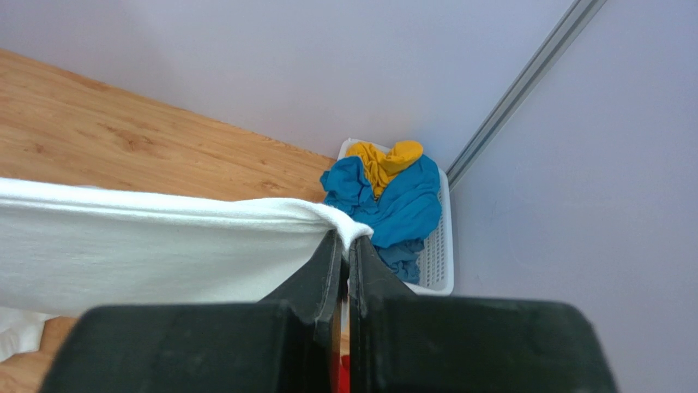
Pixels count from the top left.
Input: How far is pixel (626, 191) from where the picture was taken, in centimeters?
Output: 41.2 cm.
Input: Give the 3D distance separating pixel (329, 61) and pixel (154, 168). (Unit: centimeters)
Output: 43.4 cm.
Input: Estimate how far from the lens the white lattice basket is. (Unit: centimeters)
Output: 71.1 cm.
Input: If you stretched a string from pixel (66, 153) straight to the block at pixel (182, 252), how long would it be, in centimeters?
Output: No block in view.
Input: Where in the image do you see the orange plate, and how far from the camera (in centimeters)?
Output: Not visible.
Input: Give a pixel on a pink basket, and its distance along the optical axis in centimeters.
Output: No pink basket visible.
